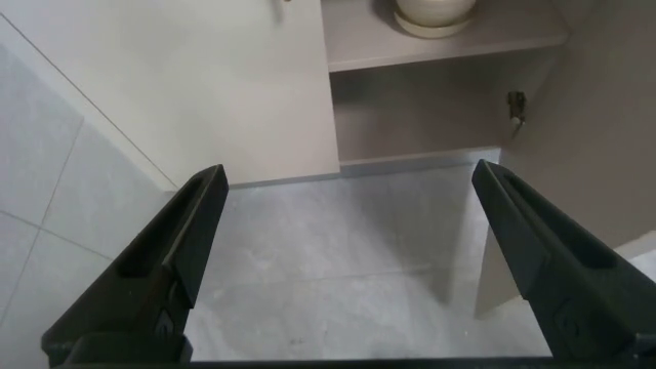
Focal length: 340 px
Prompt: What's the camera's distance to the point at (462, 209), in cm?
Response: 80.9 cm

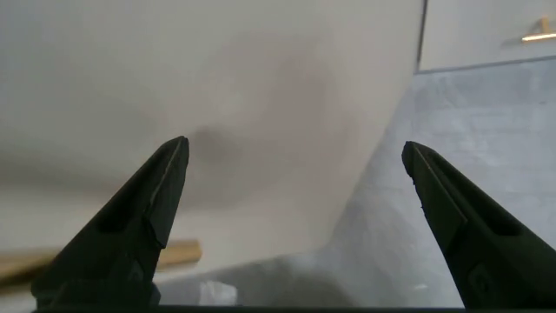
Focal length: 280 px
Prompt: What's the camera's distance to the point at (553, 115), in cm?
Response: 51.1 cm

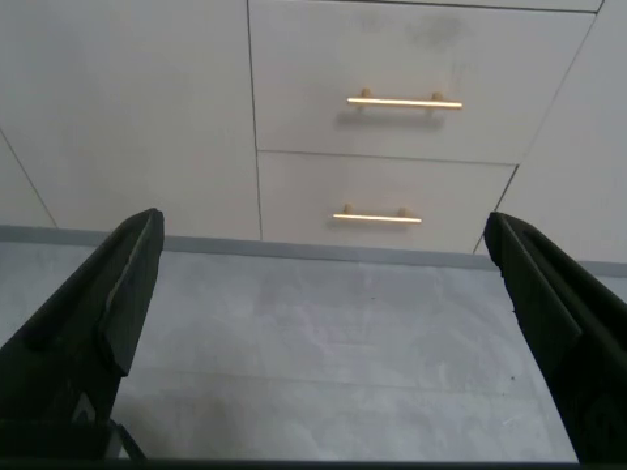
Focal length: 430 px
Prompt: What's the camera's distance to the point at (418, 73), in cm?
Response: 55.4 cm

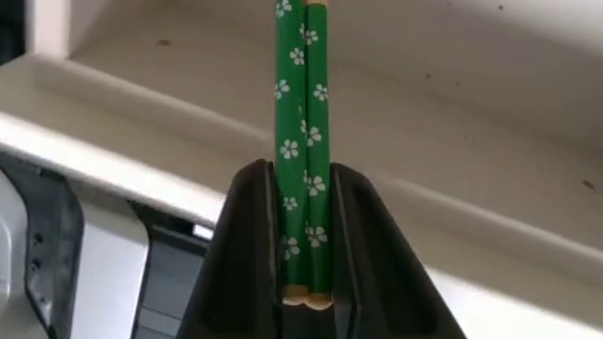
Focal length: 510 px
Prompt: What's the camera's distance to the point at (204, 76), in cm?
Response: 25.8 cm

